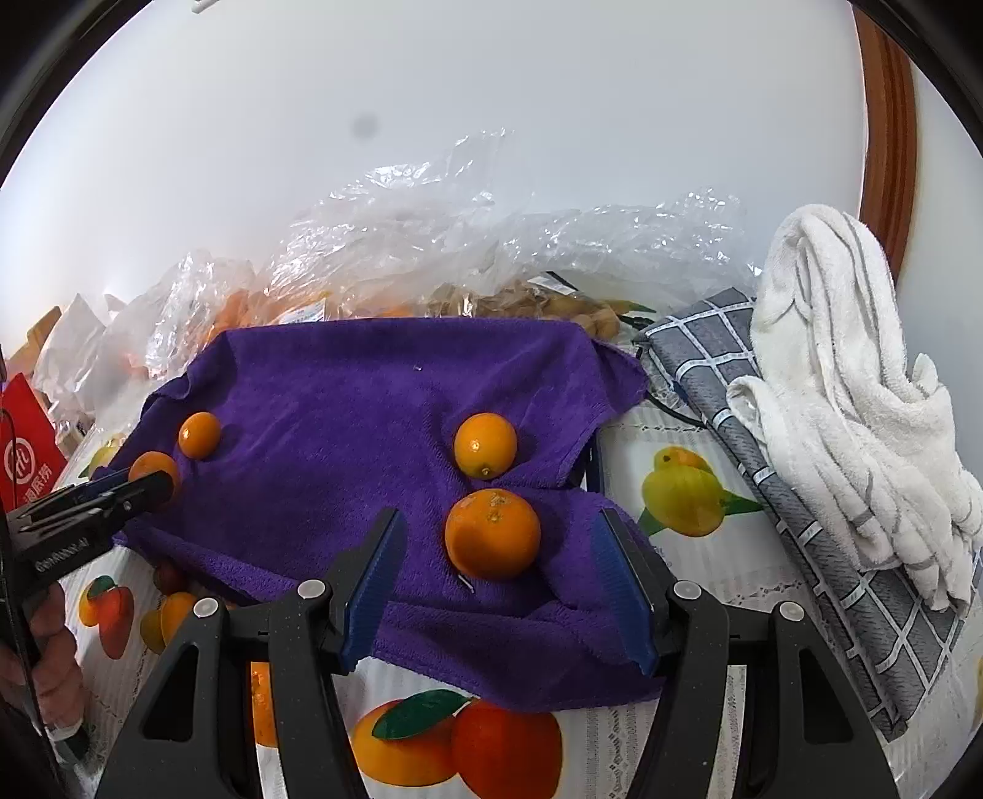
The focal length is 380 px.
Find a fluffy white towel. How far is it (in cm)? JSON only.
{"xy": [810, 403], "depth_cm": 15.5}
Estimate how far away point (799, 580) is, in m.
0.139
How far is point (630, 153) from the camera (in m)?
0.280
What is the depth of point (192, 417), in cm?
20.4
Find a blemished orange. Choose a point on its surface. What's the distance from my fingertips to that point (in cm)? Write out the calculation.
Where the fingertips would meet: pixel (501, 523), depth ≈ 12.9 cm
Blemished orange: pixel (493, 528), depth ≈ 14.6 cm
Forward = object depth - fingertip depth = 14.6 - 12.9 = 1.7 cm
Right of the fingertips ≈ -0.3 cm
Down from the fingertips ≈ 0.7 cm
Distance = √(forward² + right² + down²) = √(1.7² + (-0.3)² + 0.7²) = 1.9 cm
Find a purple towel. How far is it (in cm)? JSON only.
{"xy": [339, 417], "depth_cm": 24.0}
